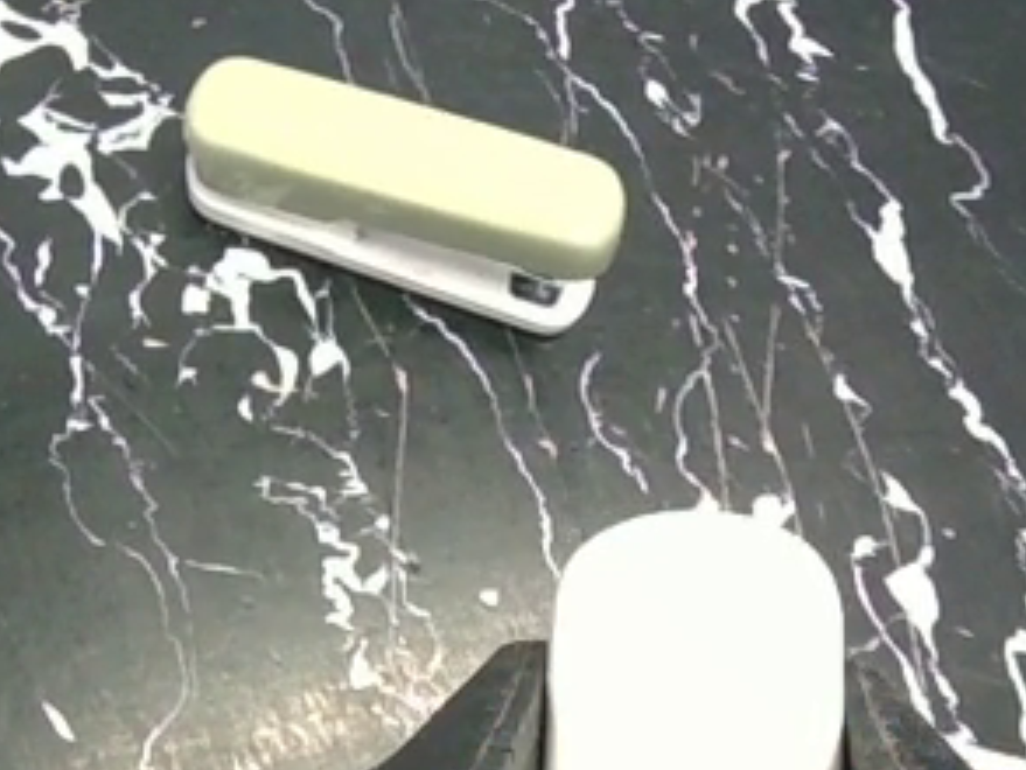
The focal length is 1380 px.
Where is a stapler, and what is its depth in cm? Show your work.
Pixel: (407, 173)
Edge pixels: (188, 119), (609, 260)
Size in the image = √((609 - 188)² + (260 - 119)²) = 444 px
True size ≈ 10.2 cm
Distance = focal length · true size / size in the image = 1380 · 10.2 / 444 = 31.7 cm
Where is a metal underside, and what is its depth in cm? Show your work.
Pixel: (397, 271)
Edge pixels: (189, 197), (582, 313)
Size in the image = √((582 - 189)² + (313 - 197)²) = 410 px
True size ≈ 10.2 cm
Distance = focal length · true size / size in the image = 1380 · 10.2 / 410 = 34.3 cm
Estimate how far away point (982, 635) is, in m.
0.396
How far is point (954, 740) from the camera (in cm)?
38.4
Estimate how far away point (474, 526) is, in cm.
35.1
